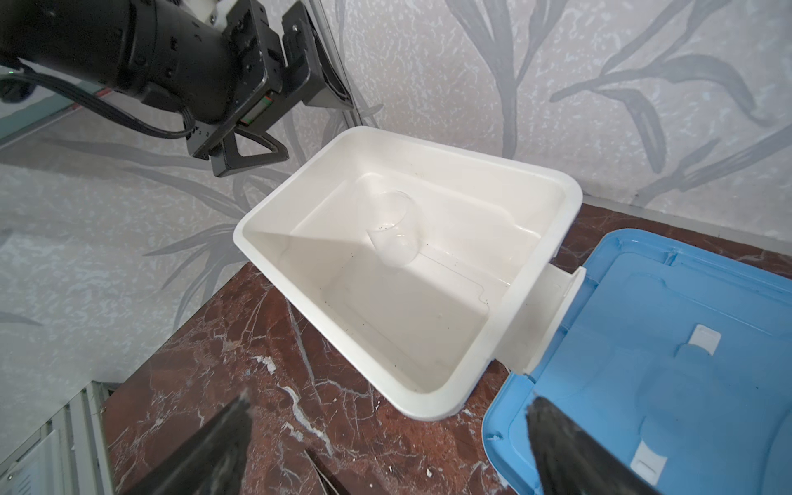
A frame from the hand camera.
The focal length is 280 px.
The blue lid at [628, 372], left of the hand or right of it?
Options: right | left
right
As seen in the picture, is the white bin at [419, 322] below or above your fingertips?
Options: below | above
above
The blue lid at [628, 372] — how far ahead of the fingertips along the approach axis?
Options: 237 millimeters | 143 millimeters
143 millimeters
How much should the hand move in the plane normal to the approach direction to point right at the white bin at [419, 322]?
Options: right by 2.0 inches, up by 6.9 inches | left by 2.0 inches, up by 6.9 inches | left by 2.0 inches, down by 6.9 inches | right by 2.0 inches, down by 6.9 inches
right by 2.0 inches, down by 6.9 inches
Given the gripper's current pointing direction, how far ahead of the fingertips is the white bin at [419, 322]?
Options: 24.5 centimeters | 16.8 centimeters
24.5 centimeters
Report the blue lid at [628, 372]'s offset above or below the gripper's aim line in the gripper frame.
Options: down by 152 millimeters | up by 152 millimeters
down by 152 millimeters
